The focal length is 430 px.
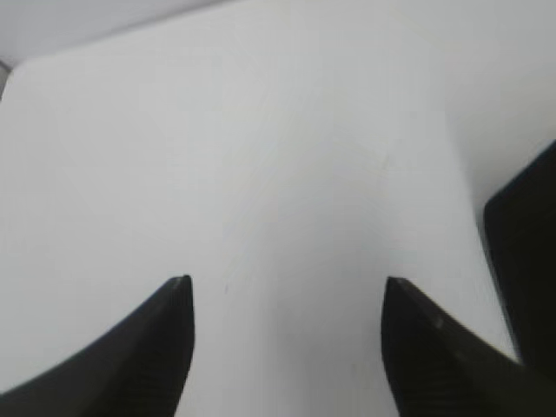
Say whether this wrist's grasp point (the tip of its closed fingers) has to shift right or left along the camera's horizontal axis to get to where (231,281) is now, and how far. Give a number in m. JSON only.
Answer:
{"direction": "left", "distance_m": 0.036}

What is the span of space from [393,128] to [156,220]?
202mm

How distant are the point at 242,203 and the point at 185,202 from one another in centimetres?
5.0

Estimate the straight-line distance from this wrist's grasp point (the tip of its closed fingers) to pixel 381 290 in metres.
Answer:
0.17

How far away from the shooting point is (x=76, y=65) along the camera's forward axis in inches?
18.33

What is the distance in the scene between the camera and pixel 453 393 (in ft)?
0.24

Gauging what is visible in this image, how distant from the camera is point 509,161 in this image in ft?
0.97

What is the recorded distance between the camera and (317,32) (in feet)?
1.30

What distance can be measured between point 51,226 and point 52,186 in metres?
0.04

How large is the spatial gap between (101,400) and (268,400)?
23.0 centimetres

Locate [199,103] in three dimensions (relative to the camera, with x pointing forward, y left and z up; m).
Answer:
(0.393, 0.072, 0.083)

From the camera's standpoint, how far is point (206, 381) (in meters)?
0.28

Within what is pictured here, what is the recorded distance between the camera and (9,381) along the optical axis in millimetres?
322

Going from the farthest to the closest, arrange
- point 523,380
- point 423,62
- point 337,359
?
1. point 423,62
2. point 337,359
3. point 523,380

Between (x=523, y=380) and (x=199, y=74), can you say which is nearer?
(x=523, y=380)

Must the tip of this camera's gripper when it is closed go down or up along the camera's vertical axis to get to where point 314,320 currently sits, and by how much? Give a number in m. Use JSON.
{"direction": "down", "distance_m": 0.052}

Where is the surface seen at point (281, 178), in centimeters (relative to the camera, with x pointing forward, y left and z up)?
(33.6, -0.3, 1.2)

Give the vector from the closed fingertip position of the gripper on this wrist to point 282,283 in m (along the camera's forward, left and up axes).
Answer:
(0.179, -0.001, -0.031)

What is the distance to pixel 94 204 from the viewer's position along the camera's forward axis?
1.225 feet

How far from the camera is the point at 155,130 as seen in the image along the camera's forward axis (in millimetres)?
392

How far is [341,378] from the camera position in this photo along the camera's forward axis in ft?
0.87

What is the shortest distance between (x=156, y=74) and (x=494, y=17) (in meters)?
0.31

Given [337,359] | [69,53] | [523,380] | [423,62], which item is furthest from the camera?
[69,53]

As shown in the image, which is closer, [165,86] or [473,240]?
[473,240]

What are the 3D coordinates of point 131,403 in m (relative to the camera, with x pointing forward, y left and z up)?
(0.076, 0.026, -0.037)

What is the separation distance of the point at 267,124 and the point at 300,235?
10.7 centimetres

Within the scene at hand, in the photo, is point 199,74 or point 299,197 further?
point 199,74
